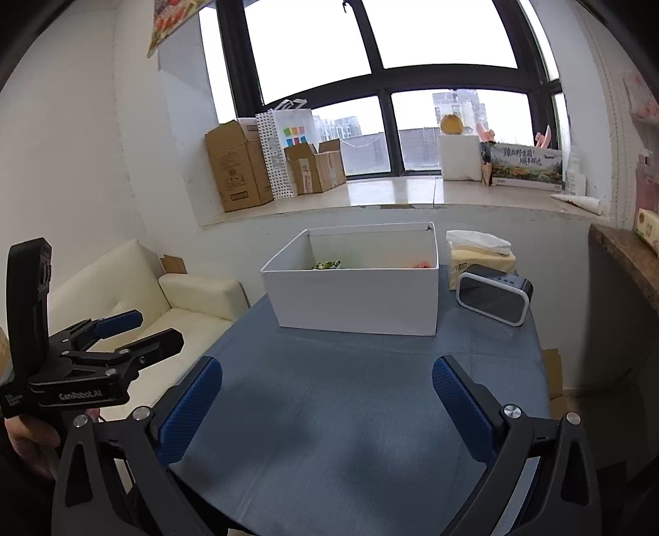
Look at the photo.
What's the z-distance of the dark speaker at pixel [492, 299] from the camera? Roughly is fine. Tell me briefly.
The dark speaker at pixel [492, 299] has a depth from the camera of 348mm.
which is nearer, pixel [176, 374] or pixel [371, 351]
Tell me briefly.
For pixel [176, 374] versus pixel [371, 351], closer to the camera is pixel [371, 351].
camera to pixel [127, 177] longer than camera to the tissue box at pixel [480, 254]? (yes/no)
Yes
